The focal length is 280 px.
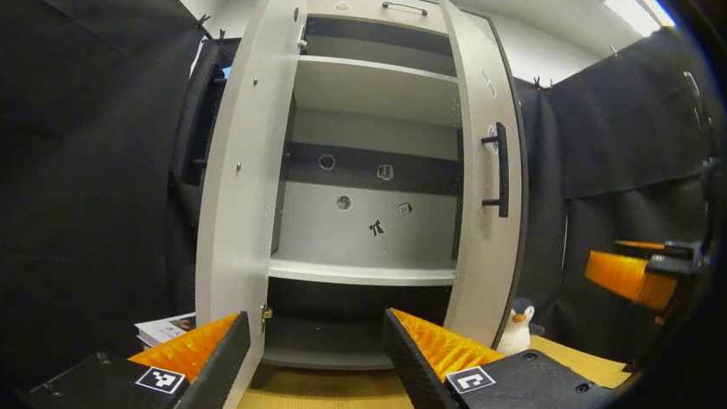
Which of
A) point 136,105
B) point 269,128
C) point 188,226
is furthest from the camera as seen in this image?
point 188,226

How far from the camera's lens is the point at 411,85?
53.0cm

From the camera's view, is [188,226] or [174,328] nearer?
[174,328]

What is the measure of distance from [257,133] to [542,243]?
4.380 ft

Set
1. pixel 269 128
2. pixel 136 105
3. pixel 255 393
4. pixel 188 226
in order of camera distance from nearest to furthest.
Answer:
1. pixel 269 128
2. pixel 255 393
3. pixel 136 105
4. pixel 188 226

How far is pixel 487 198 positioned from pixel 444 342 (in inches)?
13.14

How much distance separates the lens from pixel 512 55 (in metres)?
1.61

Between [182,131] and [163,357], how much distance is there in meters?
1.12

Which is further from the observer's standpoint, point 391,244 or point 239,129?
point 391,244

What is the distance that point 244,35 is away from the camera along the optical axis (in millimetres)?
206

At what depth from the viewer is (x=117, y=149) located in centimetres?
57.5

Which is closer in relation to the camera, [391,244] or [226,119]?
[226,119]

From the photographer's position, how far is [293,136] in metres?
0.66

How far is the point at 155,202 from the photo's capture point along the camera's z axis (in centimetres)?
79.4

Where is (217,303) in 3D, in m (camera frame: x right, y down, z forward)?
(-0.119, 0.097, 0.193)

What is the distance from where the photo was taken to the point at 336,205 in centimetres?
68.2

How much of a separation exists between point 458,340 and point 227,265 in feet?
0.65

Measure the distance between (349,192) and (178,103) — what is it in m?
0.87

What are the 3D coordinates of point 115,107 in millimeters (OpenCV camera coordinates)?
(-747, -340, 532)

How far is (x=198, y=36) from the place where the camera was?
0.91 meters

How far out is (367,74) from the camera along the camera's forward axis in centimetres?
49.7

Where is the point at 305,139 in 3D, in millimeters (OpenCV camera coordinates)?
(-143, -188, 665)

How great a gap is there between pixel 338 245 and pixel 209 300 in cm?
51.0
